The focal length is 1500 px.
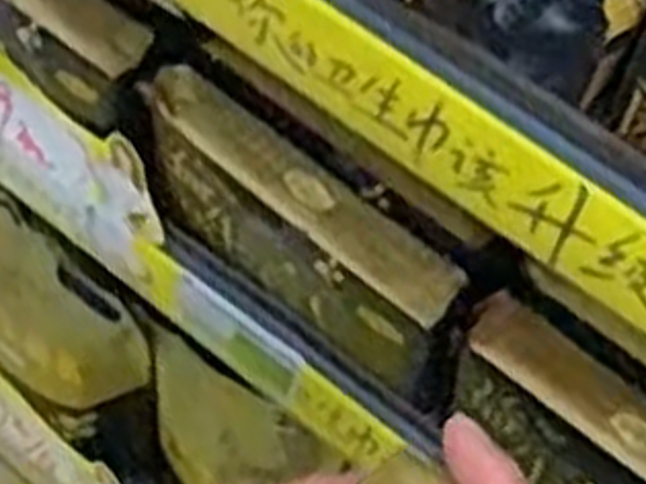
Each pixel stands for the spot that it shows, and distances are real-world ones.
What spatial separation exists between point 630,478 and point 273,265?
0.18 metres

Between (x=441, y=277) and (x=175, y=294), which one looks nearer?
(x=441, y=277)

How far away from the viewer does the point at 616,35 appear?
452mm

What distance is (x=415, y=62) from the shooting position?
1.671ft

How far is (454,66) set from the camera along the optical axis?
0.50 meters

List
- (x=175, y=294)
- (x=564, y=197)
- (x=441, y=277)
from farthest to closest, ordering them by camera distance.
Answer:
(x=175, y=294) > (x=441, y=277) > (x=564, y=197)

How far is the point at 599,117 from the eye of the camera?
0.47 meters

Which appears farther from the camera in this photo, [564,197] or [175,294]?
[175,294]

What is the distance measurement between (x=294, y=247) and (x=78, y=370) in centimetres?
26.1

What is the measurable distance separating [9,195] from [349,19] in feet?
1.19

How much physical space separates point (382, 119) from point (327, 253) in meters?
0.13

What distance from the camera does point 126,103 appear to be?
0.70 m

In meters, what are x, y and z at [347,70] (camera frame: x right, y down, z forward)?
(0.009, -0.060, 0.525)

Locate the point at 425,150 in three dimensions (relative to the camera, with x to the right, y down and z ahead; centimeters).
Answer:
(3.5, -3.2, 51.9)

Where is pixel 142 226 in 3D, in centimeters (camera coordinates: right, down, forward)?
(-9.0, -0.8, 74.7)

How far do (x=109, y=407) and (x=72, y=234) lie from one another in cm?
14.4

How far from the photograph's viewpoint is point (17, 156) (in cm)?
78.8

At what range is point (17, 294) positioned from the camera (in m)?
0.87

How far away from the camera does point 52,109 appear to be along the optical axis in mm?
740

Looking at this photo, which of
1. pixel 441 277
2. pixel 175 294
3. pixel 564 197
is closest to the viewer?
pixel 564 197

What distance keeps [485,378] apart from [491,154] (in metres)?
0.15

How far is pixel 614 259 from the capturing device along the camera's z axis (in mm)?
488
